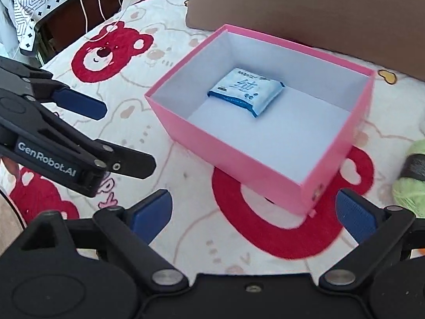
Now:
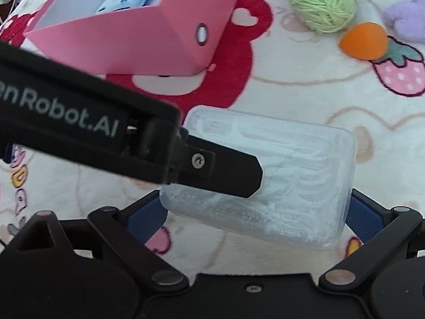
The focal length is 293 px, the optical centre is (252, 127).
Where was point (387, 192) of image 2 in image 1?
out of view
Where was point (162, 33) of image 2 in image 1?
[291, 193]
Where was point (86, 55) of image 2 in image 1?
[205, 150]
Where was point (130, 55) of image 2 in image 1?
[250, 178]
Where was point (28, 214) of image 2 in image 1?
hidden
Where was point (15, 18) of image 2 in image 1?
[120, 25]
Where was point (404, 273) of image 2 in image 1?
on the gripper
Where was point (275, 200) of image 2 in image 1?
out of view
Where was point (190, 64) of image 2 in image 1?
[300, 212]
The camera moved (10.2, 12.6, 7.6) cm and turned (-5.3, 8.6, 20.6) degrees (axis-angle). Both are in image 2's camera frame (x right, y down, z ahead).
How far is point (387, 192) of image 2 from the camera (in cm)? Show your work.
Match in image 1: out of view, so can't triangulate
Depth ≈ 21.7 cm
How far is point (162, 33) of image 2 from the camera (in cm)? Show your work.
Match in image 1: (291, 193)
Lens distortion: too large to triangulate
Depth ≈ 26.5 cm
